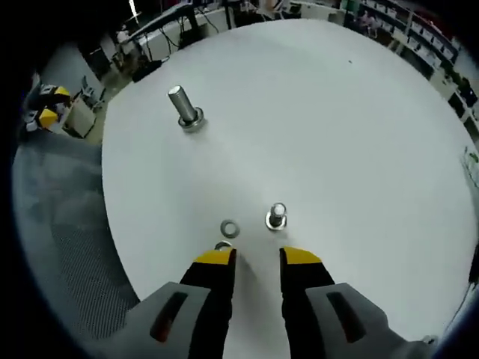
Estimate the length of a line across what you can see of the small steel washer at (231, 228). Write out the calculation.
True size ≈ 1.9 cm
Endpoints: (220, 228), (239, 228)
Size in pixels = 239 − 220 = 19 px
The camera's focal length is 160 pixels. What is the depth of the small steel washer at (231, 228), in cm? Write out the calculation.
Distance from the camera = focal length × true size / size in pixels = 160 × 1.9 / 19 = 16.0 cm
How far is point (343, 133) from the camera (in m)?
0.174
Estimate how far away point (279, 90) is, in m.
0.215
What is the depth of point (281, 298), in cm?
11.5
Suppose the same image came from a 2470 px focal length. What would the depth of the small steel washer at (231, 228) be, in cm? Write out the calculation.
Distance from the camera = focal length × true size / size in pixels = 2470 × 1.9 / 19 = 247.0 cm
